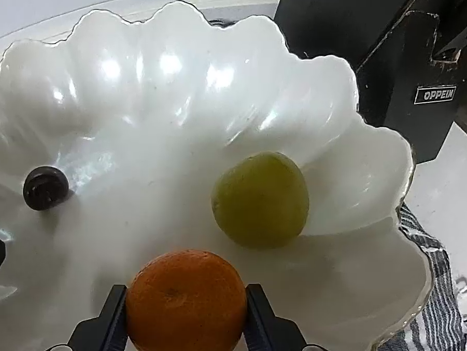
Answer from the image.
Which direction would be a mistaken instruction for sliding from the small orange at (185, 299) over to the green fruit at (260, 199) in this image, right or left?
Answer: left
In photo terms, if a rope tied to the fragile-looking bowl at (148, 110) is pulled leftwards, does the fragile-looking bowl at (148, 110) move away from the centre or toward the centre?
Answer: away from the centre
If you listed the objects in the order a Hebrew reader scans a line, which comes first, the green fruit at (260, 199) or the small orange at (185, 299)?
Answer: the green fruit
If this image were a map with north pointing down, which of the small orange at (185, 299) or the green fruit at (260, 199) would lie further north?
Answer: the small orange
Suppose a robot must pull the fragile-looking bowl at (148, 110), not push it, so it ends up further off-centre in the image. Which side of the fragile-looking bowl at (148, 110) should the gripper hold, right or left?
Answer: left
